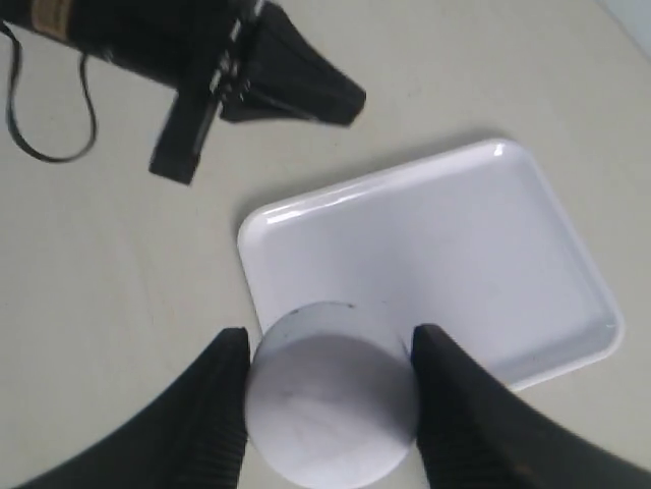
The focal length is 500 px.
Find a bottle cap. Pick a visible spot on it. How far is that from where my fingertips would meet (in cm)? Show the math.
Where the fingertips would meet: at (330, 365), depth ≈ 12.0 cm
Bottle cap: at (331, 406), depth ≈ 9.9 cm
Ahead = object depth - fingertip depth = 9.9 - 12.0 = -2.1 cm
Right of the fingertips ≈ 0.0 cm
Down from the fingertips ≈ 0.2 cm
Total distance = √(ahead² + right² + down²) = √((-2.1)² + 0.0² + 0.2²) = 2.1 cm
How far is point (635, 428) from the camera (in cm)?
35.2
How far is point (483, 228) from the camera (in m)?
0.401
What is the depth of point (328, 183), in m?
0.417
